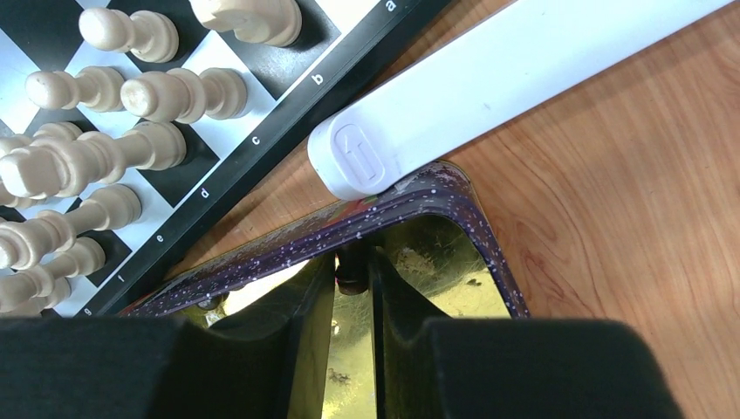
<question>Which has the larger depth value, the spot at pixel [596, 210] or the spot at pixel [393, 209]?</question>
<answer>the spot at pixel [596, 210]</answer>
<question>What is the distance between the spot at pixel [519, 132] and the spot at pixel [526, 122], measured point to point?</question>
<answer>0.4 centimeters</answer>
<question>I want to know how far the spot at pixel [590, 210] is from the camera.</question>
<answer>13.7 centimeters</answer>
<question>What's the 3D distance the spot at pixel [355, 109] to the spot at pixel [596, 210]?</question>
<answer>9.5 centimeters</answer>
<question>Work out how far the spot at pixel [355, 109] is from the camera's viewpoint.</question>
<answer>11.9 centimeters</answer>
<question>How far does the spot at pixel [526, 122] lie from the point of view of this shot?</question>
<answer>13.1 centimeters</answer>
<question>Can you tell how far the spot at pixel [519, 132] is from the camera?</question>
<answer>13.3 centimeters</answer>
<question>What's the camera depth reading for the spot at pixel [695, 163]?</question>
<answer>12.6 centimeters</answer>
